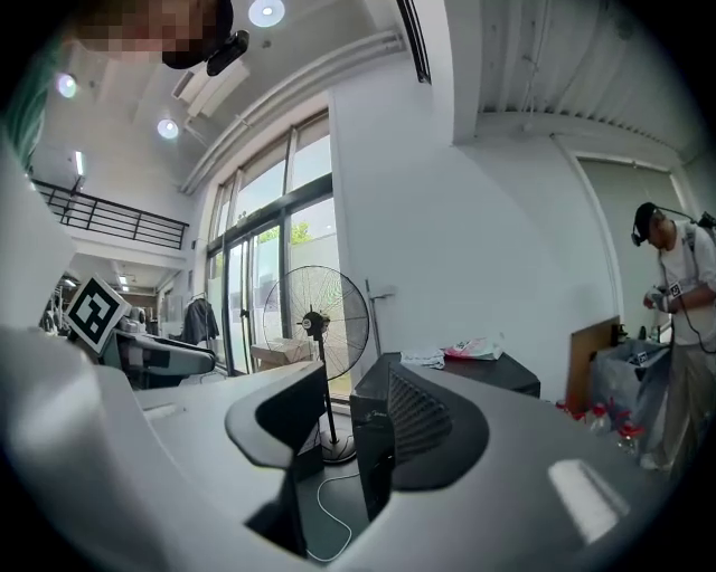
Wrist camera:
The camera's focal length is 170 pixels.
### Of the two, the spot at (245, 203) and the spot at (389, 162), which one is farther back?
the spot at (245, 203)

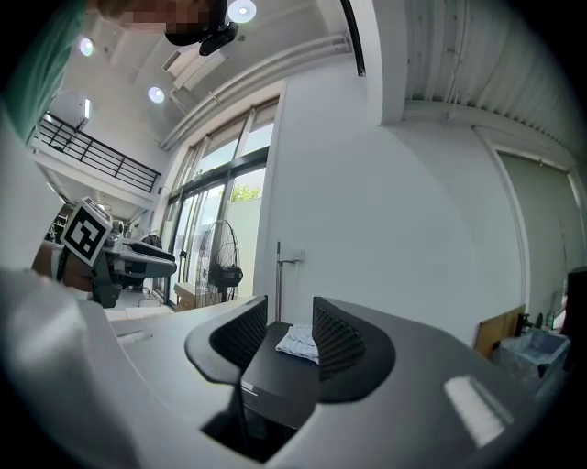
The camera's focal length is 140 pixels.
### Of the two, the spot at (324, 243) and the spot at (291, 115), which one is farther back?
the spot at (291, 115)

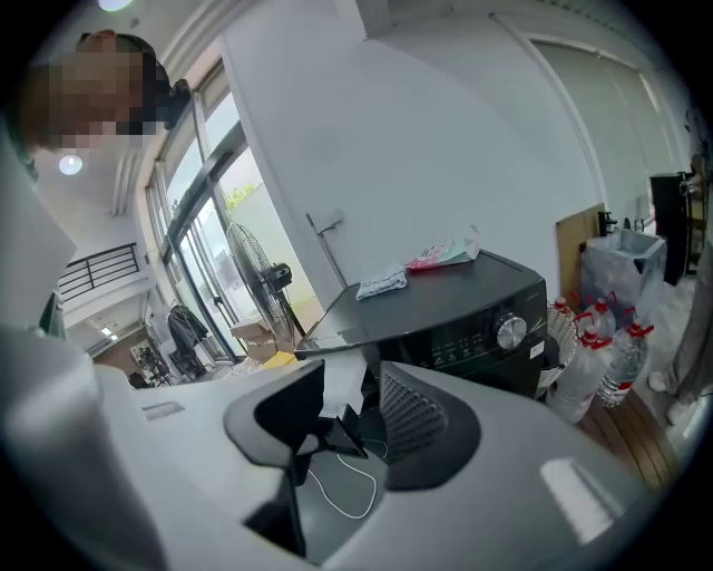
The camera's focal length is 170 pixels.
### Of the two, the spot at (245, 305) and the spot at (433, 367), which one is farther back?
the spot at (245, 305)

